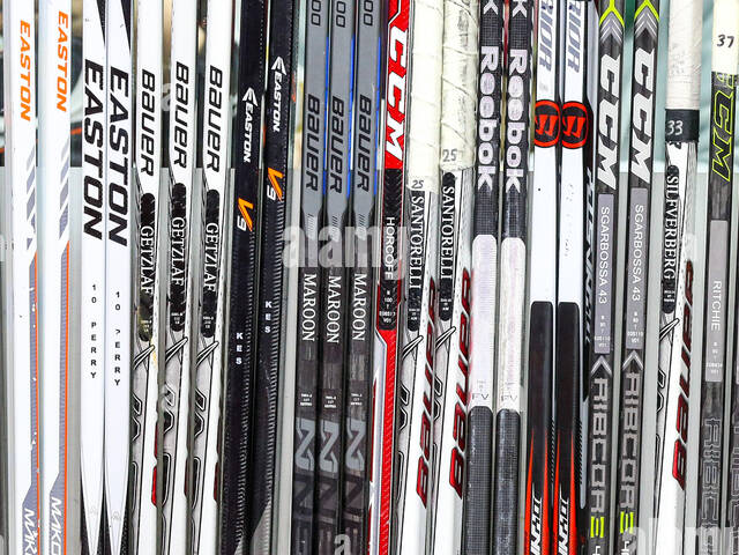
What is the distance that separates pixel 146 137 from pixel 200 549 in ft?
2.21

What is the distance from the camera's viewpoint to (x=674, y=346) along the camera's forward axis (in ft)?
6.44

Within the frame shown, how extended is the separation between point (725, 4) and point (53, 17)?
107 cm

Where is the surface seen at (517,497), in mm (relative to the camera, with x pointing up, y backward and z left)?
(-363, -1962, -244)

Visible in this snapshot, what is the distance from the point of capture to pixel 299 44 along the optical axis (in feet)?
6.28

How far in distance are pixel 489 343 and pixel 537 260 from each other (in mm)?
157

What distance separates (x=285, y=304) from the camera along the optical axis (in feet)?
6.42

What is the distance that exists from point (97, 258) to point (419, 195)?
53cm

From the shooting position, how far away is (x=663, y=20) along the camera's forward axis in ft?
6.31

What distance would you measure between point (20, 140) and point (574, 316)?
0.94 m

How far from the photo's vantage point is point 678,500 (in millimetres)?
1974

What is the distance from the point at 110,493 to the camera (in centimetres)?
193

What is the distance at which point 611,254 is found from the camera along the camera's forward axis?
194 centimetres

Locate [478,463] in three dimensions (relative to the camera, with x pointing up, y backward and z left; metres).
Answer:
(-0.31, -1.96, -0.18)

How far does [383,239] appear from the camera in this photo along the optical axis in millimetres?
1929

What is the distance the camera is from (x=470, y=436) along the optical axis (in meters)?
1.97

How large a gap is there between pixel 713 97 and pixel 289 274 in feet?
2.44

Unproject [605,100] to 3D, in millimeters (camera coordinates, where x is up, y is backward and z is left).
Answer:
(283, -1923, -378)
